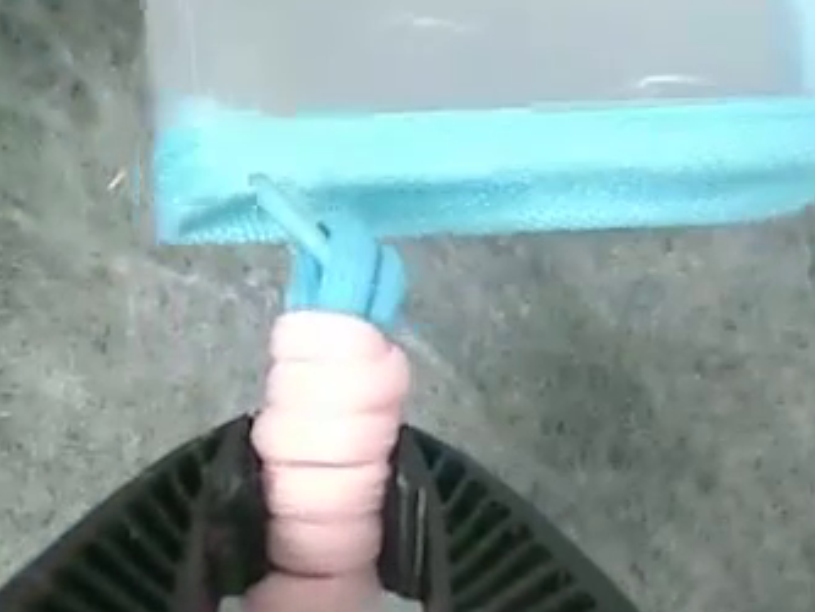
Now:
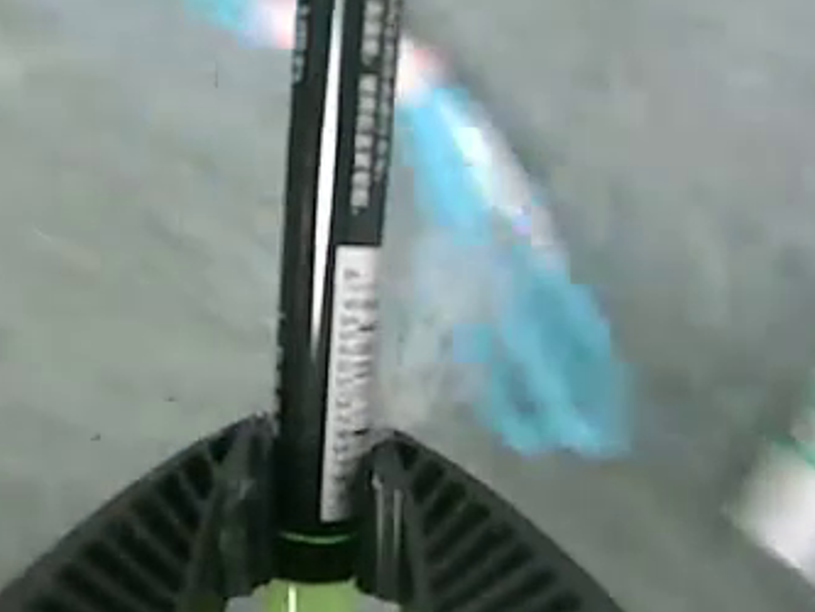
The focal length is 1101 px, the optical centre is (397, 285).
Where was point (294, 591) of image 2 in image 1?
moved
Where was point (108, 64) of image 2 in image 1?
[174, 380]
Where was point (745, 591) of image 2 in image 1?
out of view
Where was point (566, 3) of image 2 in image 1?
[697, 297]
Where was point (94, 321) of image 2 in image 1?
out of view
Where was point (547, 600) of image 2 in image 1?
on the gripper
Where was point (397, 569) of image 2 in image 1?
on the gripper
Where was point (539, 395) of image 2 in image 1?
out of view
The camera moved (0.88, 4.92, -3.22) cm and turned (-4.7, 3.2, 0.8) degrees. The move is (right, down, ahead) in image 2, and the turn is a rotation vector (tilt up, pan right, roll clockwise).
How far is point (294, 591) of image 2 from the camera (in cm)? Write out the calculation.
Same point in image 1: it moved, so can't triangulate
Depth ~ 12.9 cm
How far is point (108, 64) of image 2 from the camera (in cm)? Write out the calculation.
Same point in image 1: (174, 380)
Lens distortion: small
Corrected for the turn = (174, 380) rotated by (4.7, -3.2, -0.8) degrees = (111, 294)
Shift in y = 294 - 64 = 230 px
Pixels from centre = 294 - 285 = 9 px
Depth = (focal length * move down - pixels from centre * move ahead) / shift = (1101 * 4.92 - 9 * (-3.22)) / 230 = (5416.92 - (-28.98)) / 230 = 5445.9 / 230 = 23.7 cm
